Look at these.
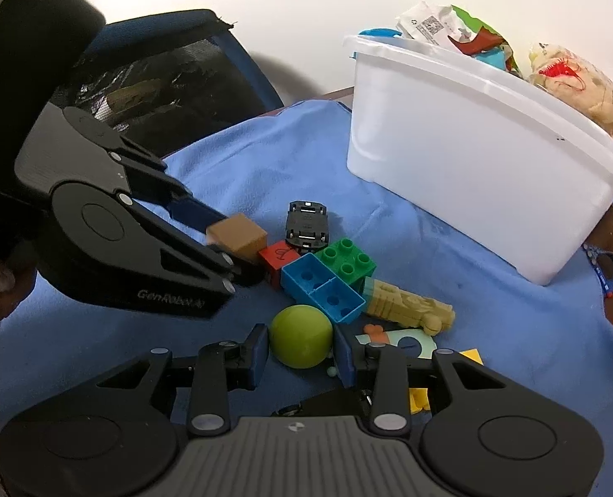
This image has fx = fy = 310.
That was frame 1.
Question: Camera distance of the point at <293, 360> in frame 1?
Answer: about 12.9 centimeters

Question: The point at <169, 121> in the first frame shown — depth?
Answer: about 55.4 centimeters

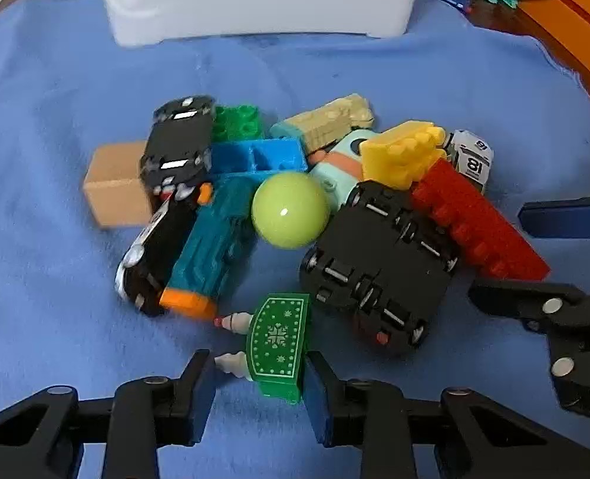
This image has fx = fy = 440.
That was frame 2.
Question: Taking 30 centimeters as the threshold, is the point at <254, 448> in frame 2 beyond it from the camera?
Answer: no

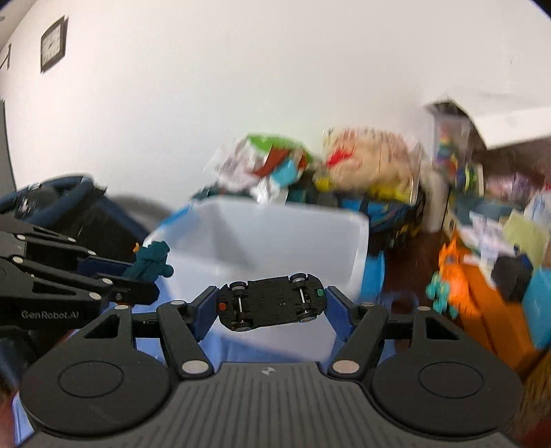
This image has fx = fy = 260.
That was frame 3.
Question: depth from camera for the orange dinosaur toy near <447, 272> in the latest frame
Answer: about 33.7 centimeters

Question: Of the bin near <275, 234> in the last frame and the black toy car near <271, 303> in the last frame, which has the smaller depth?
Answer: the black toy car

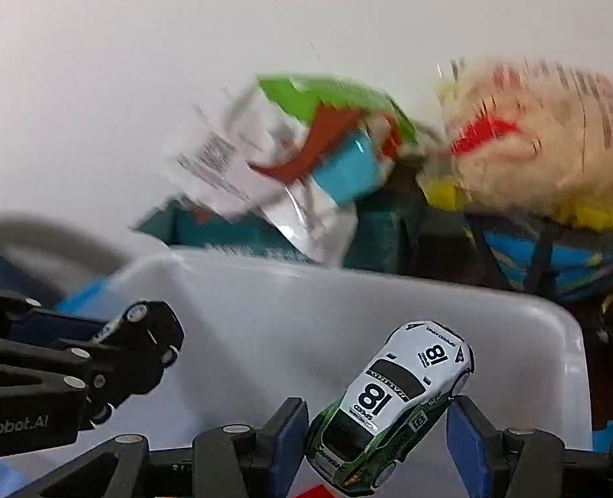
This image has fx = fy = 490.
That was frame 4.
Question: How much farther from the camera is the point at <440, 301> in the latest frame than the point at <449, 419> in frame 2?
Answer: 16.7 centimeters

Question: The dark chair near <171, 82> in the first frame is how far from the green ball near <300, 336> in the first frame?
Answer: about 72.8 centimeters

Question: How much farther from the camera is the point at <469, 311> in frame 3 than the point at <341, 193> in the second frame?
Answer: 5.8 centimeters

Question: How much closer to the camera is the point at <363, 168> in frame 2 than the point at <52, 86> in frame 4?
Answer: 53.7 centimeters

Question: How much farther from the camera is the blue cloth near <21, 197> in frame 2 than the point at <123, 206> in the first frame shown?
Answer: 10.0 centimeters

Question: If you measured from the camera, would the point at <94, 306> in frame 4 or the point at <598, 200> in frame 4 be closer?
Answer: the point at <94, 306> in frame 4

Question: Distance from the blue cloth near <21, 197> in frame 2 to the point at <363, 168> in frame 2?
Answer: about 18.0 centimeters

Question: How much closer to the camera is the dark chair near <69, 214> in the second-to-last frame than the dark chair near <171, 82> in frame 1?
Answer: 12.0 centimeters

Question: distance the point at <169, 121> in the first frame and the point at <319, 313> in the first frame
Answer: about 58.4 centimeters

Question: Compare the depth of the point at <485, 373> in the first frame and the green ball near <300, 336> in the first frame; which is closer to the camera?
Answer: the point at <485, 373> in the first frame

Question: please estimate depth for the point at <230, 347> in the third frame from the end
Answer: about 16.7 centimeters

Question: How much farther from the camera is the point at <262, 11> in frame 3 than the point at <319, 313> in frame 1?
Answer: 40.8 centimeters

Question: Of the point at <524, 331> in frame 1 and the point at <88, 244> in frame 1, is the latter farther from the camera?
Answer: no

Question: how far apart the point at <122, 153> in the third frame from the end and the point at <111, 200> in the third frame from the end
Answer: about 2.3 centimeters

